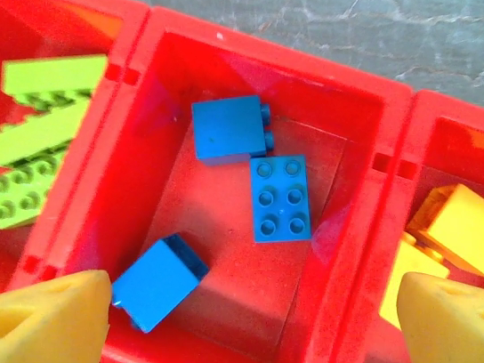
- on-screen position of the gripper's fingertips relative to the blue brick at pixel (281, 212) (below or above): below
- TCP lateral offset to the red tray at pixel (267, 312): right 7 millimetres
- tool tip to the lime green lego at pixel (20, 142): 176 millimetres
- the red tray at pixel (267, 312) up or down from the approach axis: down
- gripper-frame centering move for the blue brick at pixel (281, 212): right 15 millimetres / down 39 millimetres
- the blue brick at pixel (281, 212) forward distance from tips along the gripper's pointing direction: 92 millimetres
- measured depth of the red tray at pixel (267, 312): 205 millimetres
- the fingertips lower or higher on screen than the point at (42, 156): lower
